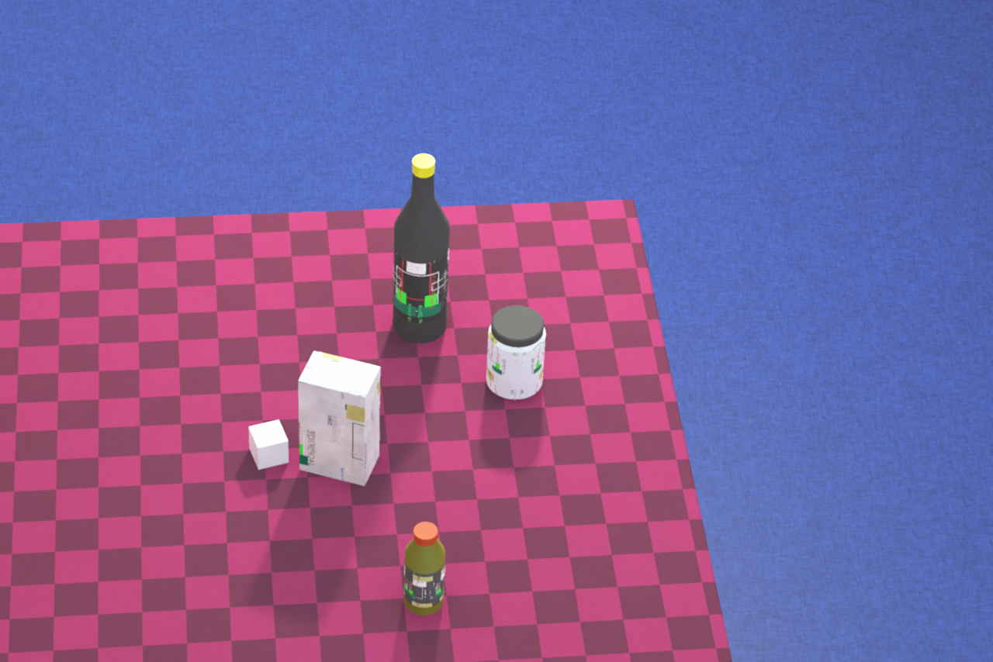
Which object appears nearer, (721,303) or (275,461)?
(275,461)

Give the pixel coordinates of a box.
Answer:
[339,418]

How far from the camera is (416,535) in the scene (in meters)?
3.402

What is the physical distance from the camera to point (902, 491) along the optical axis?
4.683m

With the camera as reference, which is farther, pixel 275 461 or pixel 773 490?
pixel 773 490

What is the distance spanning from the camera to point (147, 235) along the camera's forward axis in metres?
3.987

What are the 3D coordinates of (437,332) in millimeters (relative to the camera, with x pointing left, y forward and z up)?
(83, 3842, -3)

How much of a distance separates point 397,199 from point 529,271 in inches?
49.69

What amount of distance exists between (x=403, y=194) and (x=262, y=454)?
1.628m

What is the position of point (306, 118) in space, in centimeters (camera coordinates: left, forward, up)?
(37.1, 535.5, 41.4)

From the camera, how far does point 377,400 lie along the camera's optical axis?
3.594 metres

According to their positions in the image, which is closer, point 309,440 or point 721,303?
point 309,440

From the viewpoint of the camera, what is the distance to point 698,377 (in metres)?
4.868

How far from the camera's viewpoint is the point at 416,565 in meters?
3.418

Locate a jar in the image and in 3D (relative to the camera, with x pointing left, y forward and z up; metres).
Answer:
(516, 352), at (-0.027, 3.699, -0.029)

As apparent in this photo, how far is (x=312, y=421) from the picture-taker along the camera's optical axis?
3585mm

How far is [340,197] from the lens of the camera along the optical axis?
5.188m

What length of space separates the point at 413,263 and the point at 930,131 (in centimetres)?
194.4

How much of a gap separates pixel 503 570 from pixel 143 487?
494mm
